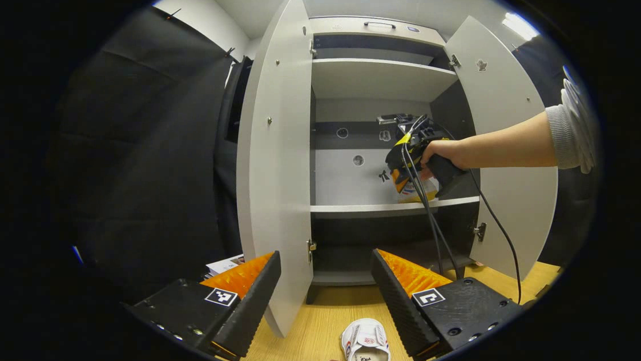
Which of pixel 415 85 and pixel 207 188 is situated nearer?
pixel 415 85

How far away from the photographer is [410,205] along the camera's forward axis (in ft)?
1.190

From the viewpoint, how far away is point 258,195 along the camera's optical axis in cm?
16.4

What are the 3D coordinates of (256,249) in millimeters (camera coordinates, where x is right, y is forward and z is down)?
(-59, 149, 72)

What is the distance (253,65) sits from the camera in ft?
0.482

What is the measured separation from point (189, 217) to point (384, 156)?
871mm

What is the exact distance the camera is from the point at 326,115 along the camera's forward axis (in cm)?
66.3

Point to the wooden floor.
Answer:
[310, 332]

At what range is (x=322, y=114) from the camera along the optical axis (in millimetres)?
664

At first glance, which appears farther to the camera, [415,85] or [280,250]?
[415,85]

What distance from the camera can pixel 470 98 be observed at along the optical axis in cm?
32.2

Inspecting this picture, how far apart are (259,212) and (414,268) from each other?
0.142 metres

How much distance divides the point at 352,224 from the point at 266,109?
0.535 metres

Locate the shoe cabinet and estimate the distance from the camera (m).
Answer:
(379,80), 0.486 m

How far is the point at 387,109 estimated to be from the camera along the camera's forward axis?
2.074 ft

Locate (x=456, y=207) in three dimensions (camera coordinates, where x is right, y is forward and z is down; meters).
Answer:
(0.429, 0.455, 0.102)

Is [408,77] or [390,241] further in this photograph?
[390,241]

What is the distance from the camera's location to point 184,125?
604mm

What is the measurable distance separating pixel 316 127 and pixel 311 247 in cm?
49.0

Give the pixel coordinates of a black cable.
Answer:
(431,217)
